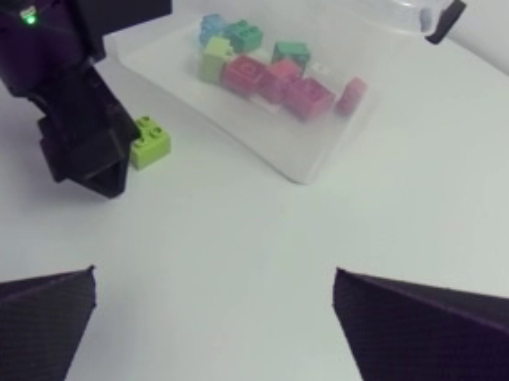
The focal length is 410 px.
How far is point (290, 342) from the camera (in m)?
0.24
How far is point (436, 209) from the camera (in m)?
0.32
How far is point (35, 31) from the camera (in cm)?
17.2
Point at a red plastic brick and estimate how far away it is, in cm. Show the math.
Pixel: (310, 99)
Edges: (292, 83), (322, 114)
Span in the image = sqrt((322 - 292)^2 + (114 - 83)^2) = 43 px
Real span: about 2.7 cm
Depth = focal length * real span / span in the image = 410 * 2.7 / 43 = 25.7 cm
